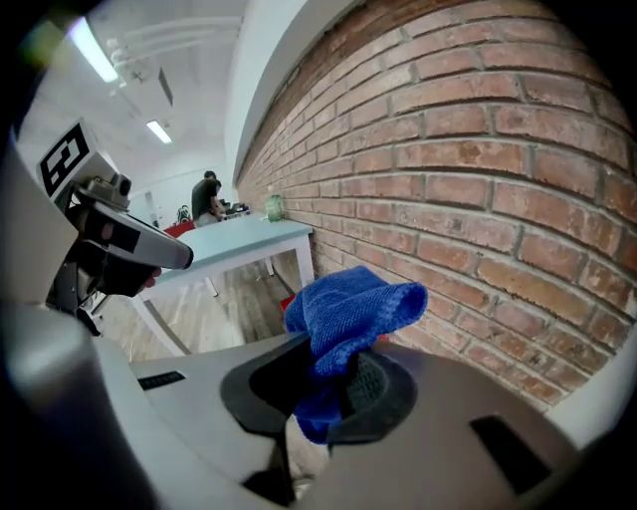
Of the spot at pixel (450, 209) and the cloth at (348, 313), the camera is closer to the cloth at (348, 313).
Relative to the camera, the spot at pixel (267, 254) sits at a depth of 0.576 meters.
The estimated distance from the cloth at (348, 313) to the spot at pixel (254, 243) is 0.524 meters.
The spot at pixel (426, 208) sits 0.247 meters from the camera.
Seen from the camera, of the spot at pixel (326, 323) and the spot at pixel (449, 170) the further one is the spot at pixel (449, 170).
In camera coordinates, the spot at pixel (254, 132) has a depth of 0.900 meters.
